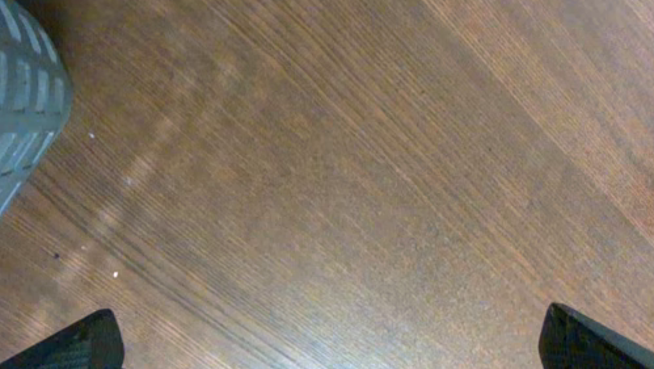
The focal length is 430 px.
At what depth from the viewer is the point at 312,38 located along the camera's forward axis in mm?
288

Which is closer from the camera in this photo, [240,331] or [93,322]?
[93,322]

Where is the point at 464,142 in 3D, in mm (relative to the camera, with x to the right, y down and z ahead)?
(102, -31, 314)

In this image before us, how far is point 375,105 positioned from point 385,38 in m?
0.05

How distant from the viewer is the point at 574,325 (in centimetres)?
8.4

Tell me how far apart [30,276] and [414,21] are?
1.005 feet

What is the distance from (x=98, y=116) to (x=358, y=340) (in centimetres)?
23.5

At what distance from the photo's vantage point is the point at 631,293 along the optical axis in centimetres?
35.4

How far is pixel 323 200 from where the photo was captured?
30.0 centimetres

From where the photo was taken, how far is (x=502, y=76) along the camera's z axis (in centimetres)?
31.5

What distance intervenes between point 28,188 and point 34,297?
0.07 metres

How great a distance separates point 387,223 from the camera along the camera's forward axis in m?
0.31

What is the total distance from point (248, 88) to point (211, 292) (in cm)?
14.0

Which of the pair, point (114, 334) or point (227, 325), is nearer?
point (114, 334)

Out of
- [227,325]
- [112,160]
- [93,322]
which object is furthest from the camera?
[227,325]

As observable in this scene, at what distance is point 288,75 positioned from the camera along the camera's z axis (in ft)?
0.94

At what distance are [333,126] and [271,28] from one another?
0.253 ft

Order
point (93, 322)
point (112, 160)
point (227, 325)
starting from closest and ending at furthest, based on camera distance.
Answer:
point (93, 322) < point (112, 160) < point (227, 325)

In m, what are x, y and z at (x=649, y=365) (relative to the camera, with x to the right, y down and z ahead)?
(0.052, 0.029, 0.067)

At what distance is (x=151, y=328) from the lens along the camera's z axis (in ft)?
0.95

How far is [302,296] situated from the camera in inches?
11.97

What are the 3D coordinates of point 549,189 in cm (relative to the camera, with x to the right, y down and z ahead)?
(17.5, 0.4, 33.1)

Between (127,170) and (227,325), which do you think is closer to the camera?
(127,170)
